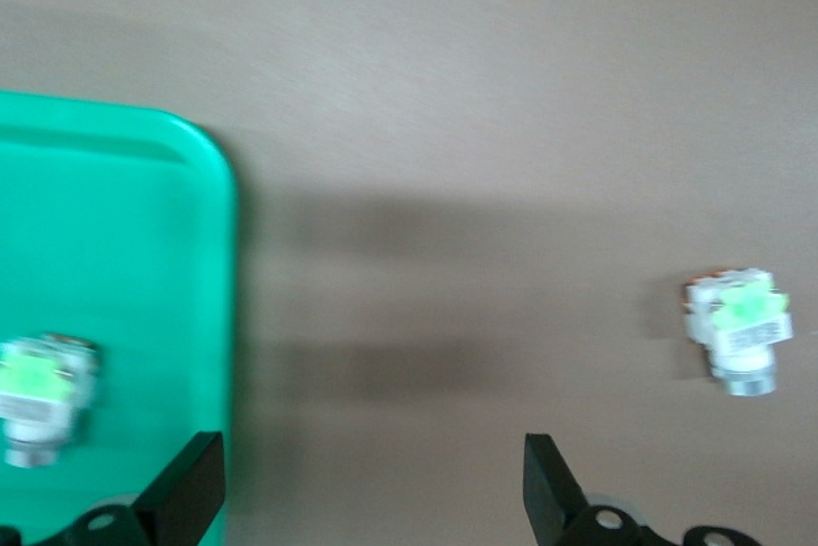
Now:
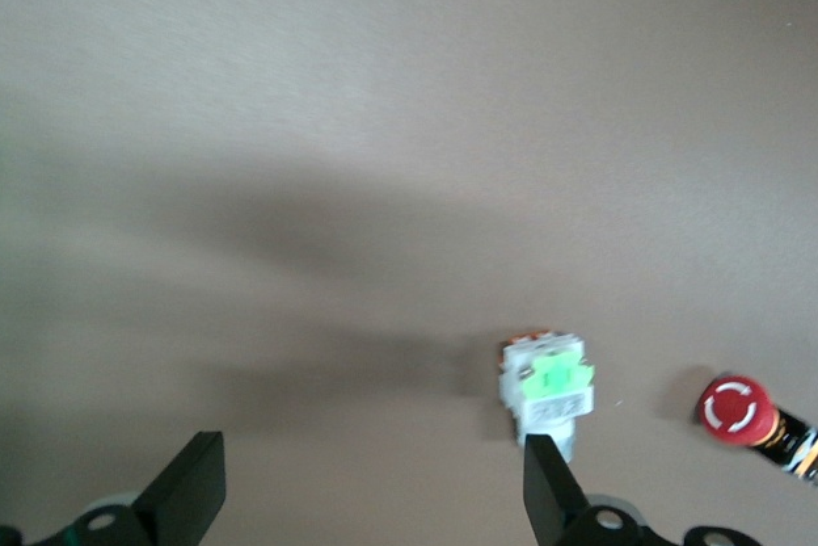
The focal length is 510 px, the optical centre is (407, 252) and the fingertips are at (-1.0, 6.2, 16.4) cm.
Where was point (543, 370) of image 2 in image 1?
[734, 301]
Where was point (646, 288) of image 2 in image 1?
out of view
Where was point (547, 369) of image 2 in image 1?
[737, 300]
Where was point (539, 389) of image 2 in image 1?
[732, 319]
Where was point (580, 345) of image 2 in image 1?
[767, 276]
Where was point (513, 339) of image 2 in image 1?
[694, 279]
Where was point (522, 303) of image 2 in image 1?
[696, 247]
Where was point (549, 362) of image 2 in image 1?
[739, 293]
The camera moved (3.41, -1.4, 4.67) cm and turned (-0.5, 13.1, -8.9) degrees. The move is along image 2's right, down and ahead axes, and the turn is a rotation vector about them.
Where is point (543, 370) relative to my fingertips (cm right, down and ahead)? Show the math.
In image 1: (734, 301)
Lens distortion: small
Without the rotation = (734, 301) rotated by (0.5, -13.1, 8.9) degrees = (579, 328)
Shift in y = 328 − 370 = -42 px
Pixels from centre = 328 − 252 = 76 px
Depth = (focal length × move down − pixels from centre × move ahead) / shift = (510 × (-1.4) − 76 × 4.67) / (-42) = (-714 − 354.92) / (-42) = -1068.92 / (-42) = 25.5 cm
Right of the camera = (x − centre x) × depth / focal length = (543 − 407) × 25.5 / 510 = 6.8 cm
Down from the camera = (y − centre y) × depth / focal length = (370 − 252) × 25.5 / 510 = 5.9 cm
From the fingertips = (right, down, depth) − fingertips = (6.8, 5.9, 25.5) − (-1.0, 6.2, 16.4) = (7.8, -0.3, 9.1) cm
Between the fingers? no
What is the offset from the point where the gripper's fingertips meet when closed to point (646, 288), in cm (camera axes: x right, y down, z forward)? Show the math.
In image 1: out of view, so can't triangulate
Depth by eye ≈ 28.8 cm
Right of the camera = (x − centre x) × depth / focal length = (646 − 407) × 28.8 / 510 = 13.5 cm
Down from the camera = (y − centre y) × depth / focal length = (288 − 252) × 28.8 / 510 = 2.0 cm
From the fingertips = (right, down, depth) − fingertips = (13.5, 2.0, 28.8) − (-1.0, 6.2, 16.4) = (14.5, -4.2, 12.4) cm
Between the fingers? no
